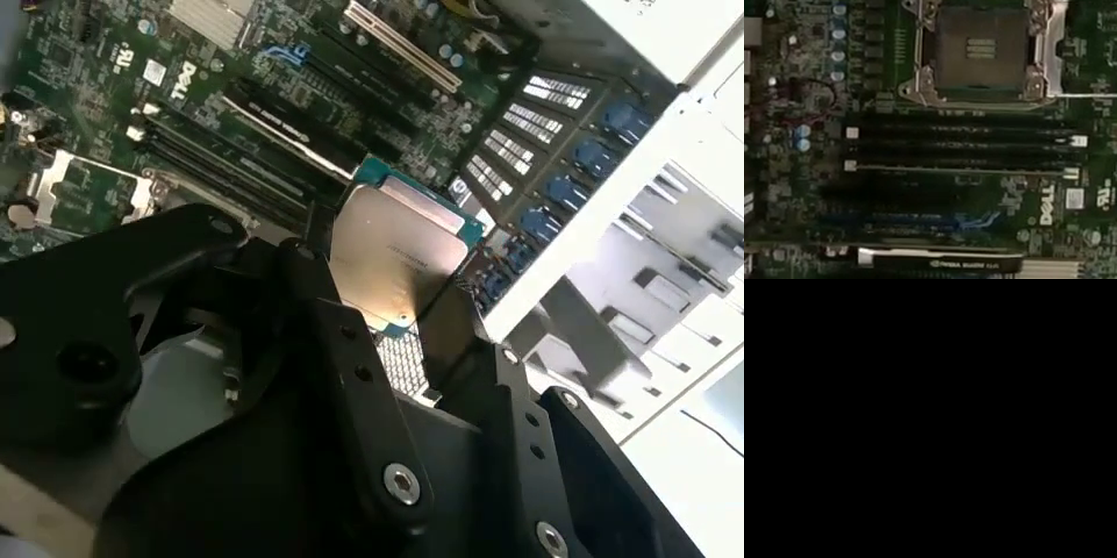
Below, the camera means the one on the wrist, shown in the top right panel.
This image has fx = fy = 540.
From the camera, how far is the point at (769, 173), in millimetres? Approx. 343 millimetres
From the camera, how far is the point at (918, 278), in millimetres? Approx. 356 millimetres
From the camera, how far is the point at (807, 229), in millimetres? Approx. 325 millimetres
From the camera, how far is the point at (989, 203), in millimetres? Approx. 365 millimetres
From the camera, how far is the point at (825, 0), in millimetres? Approx. 349 millimetres
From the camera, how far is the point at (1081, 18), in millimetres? Approx. 374 millimetres
